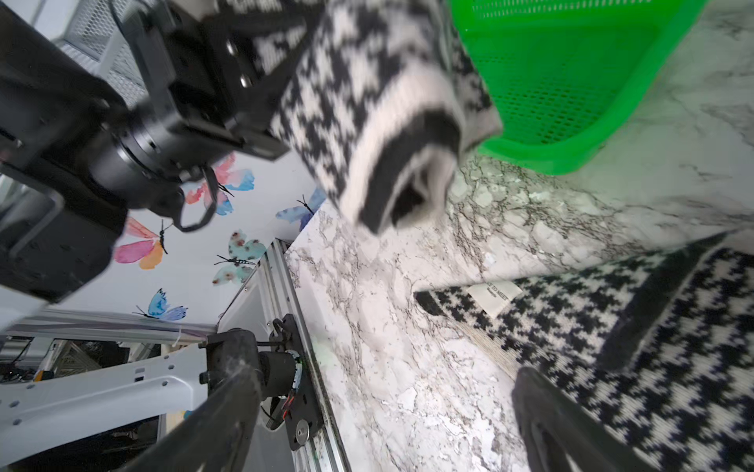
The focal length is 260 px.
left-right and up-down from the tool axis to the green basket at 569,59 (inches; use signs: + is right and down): 9.5, -4.9
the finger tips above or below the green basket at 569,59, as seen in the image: below
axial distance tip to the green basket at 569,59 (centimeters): 33.4
